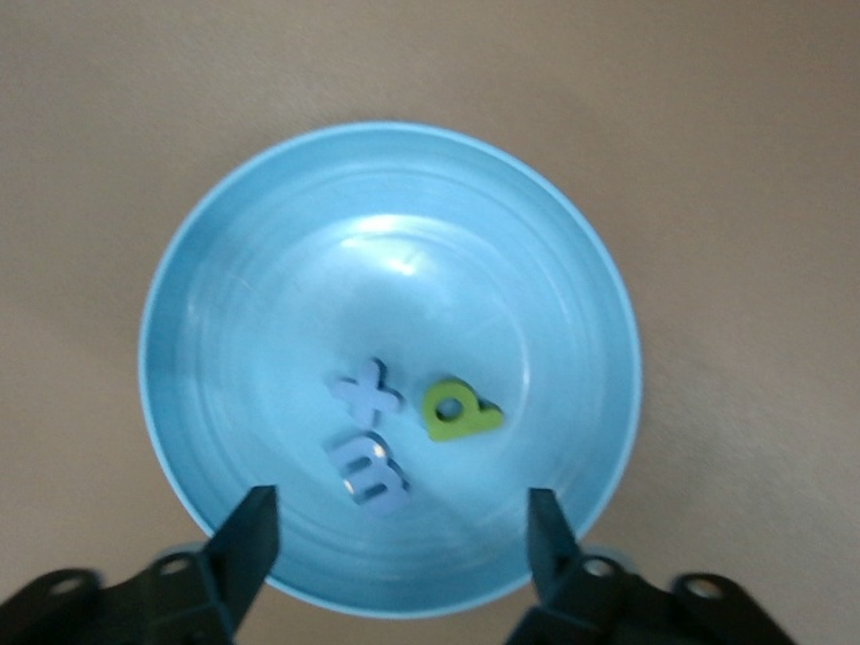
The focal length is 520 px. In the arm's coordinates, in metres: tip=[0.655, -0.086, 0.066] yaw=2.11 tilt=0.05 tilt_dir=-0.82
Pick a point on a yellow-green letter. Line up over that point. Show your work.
Yellow-green letter: at (461, 413)
Going straight down, the gripper lands at: (417, 456)
Gap right in the image ≈ 0.019 m
Gap up in the image ≈ 0.020 m
Image right, in the arm's axes = (cos(yaw), sin(yaw)) = (cos(2.11), sin(2.11)) = (-0.513, 0.858)
Image up, in the arm's axes = (-sin(yaw), cos(yaw)) = (-0.858, -0.513)
Move = gap right × image right + gap up × image up = 0.019 × (-0.513, 0.858) + 0.020 × (-0.858, -0.513) = (-0.027, 0.006) m
New position = tip + move = (0.655, -0.086) + (-0.027, 0.006) = (0.628, -0.080) m
Length of the move = √((-0.027)² + 0.006²) = 0.028 m
Lined up to begin with (within 0.02 m)? 0.028 ≥ 0.02, so no
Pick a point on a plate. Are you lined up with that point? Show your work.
Plate: at (390, 143)
Going straight down, the gripper lands at: (417, 456)
Gap right in the image ≈ -0.008 m
Gap up in the image ≈ 0.129 m
Image right, in the arm's axes = (cos(yaw), sin(yaw)) = (cos(2.11), sin(2.11)) = (-0.513, 0.858)
Image up, in the arm's axes = (-sin(yaw), cos(yaw)) = (-0.858, -0.513)
Move = gap right × image right + gap up × image up = -0.008 × (-0.513, 0.858) + 0.129 × (-0.858, -0.513) = (-0.107, -0.073) m
New position = tip + move = (0.655, -0.086) + (-0.107, -0.073) = (0.548, -0.159) m
Length of the move = √((-0.107)² + (-0.073)²) = 0.130 m
Lined up (within 0.02 m)? 0.130 ≥ 0.02, so no
